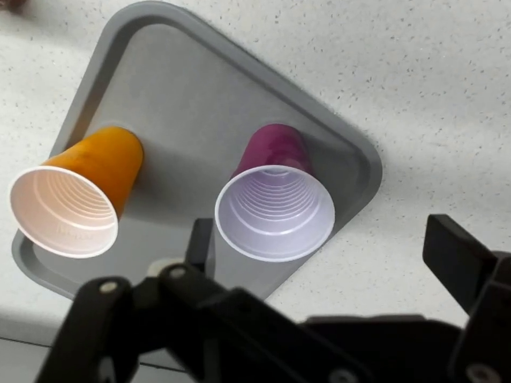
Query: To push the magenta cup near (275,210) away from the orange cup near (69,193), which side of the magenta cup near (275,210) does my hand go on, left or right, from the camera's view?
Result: Left
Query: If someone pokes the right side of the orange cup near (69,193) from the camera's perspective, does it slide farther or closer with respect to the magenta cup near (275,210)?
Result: Farther
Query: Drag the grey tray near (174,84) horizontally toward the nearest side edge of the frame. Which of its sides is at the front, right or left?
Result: Left
